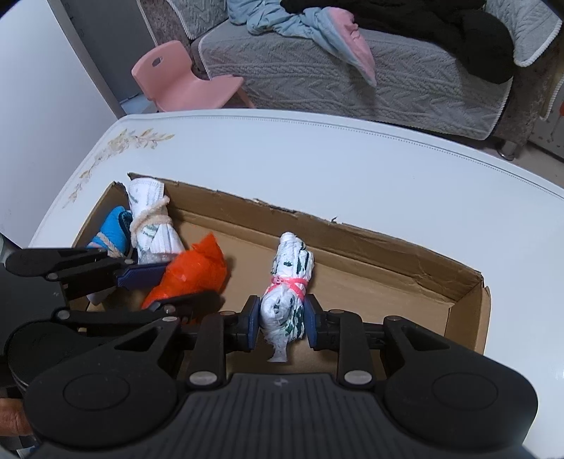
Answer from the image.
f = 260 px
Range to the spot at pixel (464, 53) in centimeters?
46.9 centimeters
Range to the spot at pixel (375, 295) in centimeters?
18.4 centimeters
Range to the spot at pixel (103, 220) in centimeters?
23.6 centimeters
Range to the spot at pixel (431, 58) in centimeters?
55.6 centimeters
